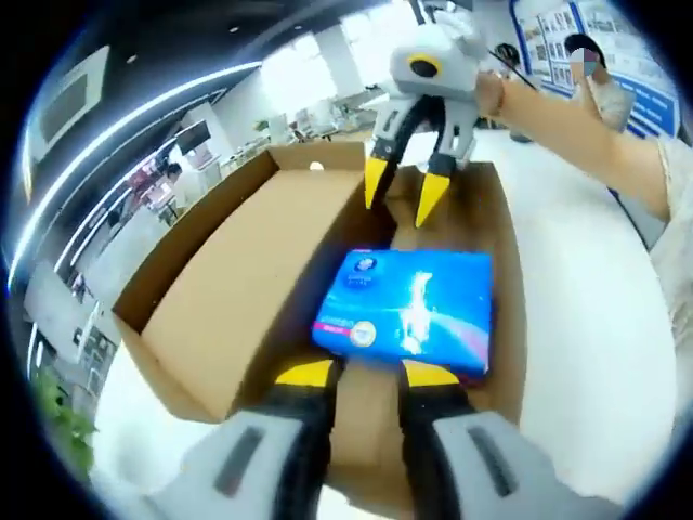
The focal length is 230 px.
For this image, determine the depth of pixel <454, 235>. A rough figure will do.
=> 27 cm.
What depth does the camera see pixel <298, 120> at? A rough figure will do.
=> 335 cm.
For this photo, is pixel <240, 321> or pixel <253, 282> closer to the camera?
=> Pixel <240, 321>.
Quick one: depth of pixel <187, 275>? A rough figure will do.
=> 18 cm.
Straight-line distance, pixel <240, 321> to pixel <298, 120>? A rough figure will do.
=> 422 cm.
